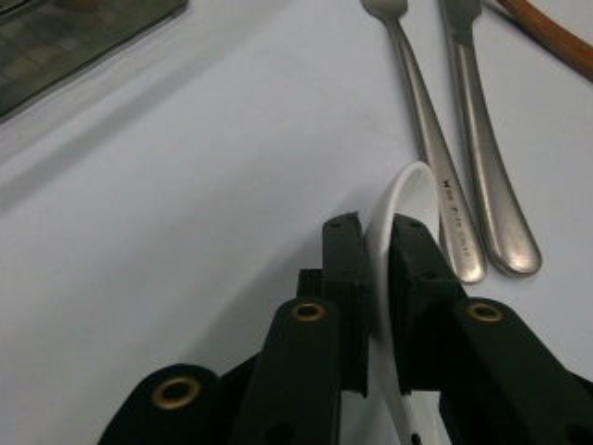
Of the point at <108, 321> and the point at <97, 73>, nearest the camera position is the point at <108, 321>.
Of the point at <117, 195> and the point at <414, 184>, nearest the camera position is the point at <414, 184>.
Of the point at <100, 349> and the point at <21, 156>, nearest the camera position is the point at <100, 349>.
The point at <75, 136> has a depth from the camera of 0.152 metres.
